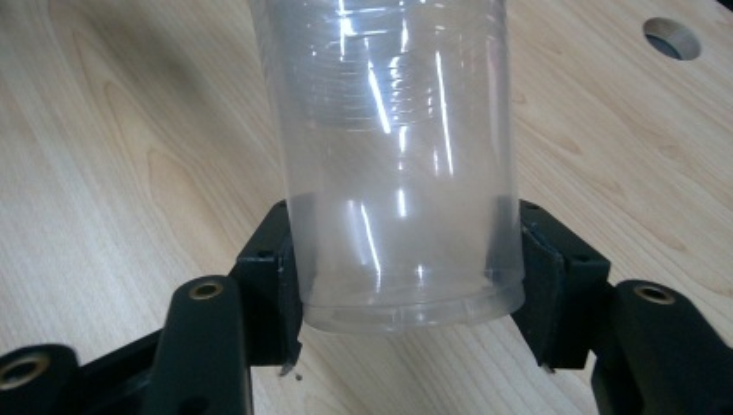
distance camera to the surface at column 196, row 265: 7.5 inches
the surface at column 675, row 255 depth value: 8.9 inches
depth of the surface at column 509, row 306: 3.1 inches
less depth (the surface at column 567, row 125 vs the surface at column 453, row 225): the surface at column 453, row 225
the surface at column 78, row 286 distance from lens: 7.1 inches
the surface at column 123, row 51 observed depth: 9.5 inches
